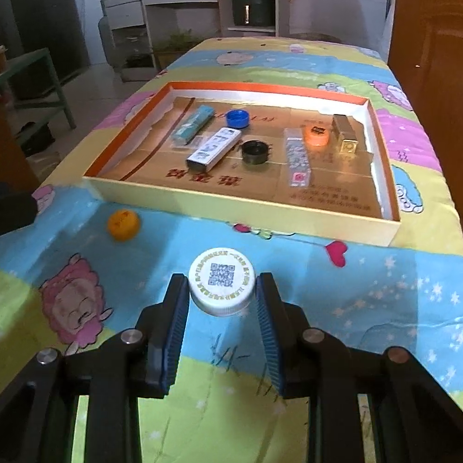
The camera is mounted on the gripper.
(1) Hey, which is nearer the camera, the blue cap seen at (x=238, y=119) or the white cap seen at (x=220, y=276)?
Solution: the white cap
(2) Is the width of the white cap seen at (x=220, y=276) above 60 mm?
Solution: no
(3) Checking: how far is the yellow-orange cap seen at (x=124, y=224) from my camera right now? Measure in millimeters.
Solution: 246 mm
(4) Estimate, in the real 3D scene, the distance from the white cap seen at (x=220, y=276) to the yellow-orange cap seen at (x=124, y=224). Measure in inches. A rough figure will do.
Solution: 6 in
